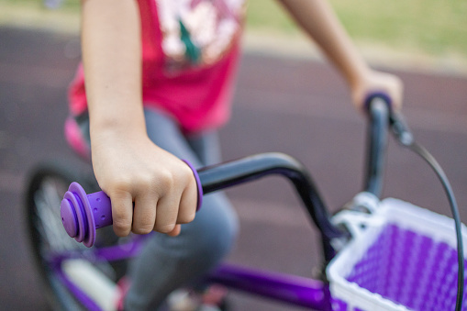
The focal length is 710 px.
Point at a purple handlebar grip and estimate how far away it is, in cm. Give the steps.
Position in the image: (94, 211)
Edges: (61, 220), (199, 183)
Apparent size = sqrt((199 - 61)**2 + (220 - 183)**2) = 143 px
Real size ~ 10.5 cm
Depth = focal length * real size / apparent size = 710 * 10.5 / 143 = 52.1 cm
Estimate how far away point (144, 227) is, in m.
0.535
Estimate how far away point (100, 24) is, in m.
0.609
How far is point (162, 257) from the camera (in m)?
0.766
